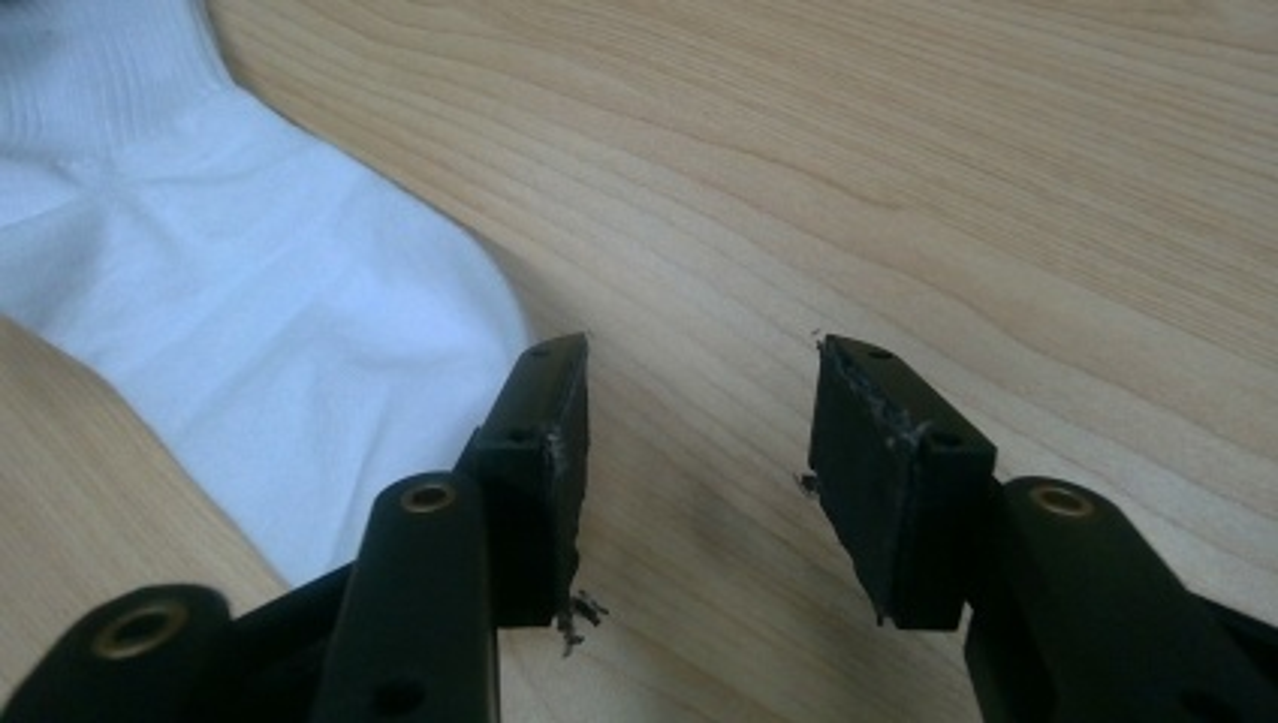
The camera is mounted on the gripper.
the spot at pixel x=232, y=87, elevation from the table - 0.0 centimeters
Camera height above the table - 13.9 centimeters
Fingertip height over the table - 3.3 centimeters
